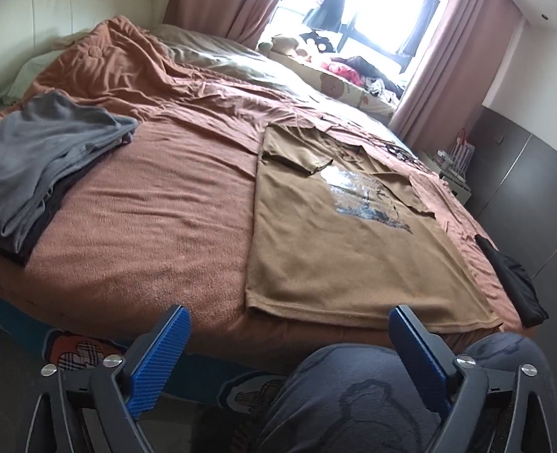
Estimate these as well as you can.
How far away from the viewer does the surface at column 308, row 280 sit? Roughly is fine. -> 30 centimetres
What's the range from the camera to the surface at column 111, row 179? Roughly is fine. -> 32 centimetres
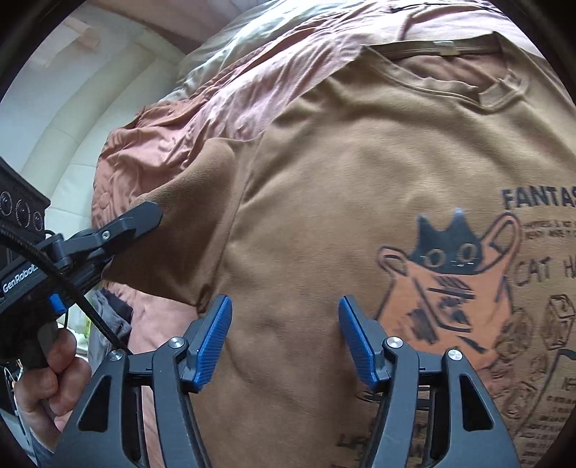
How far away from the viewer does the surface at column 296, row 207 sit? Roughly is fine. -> 18 centimetres
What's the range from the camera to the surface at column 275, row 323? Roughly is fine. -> 15 centimetres
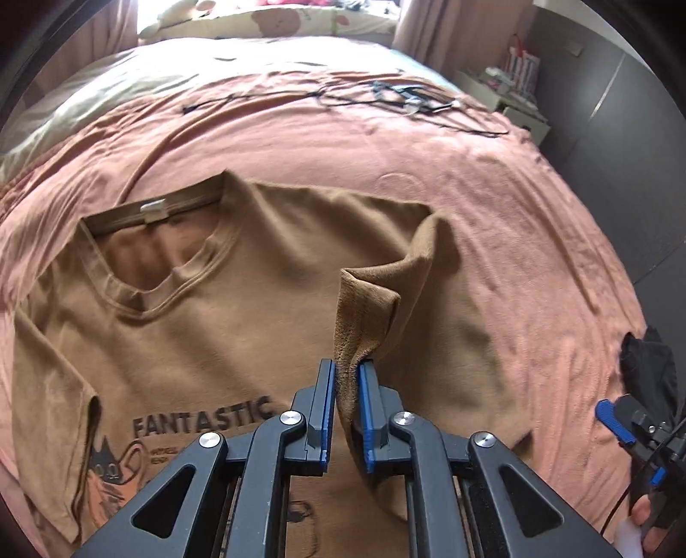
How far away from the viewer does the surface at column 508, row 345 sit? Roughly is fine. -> 21 centimetres
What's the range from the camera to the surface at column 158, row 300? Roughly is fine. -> 18 centimetres
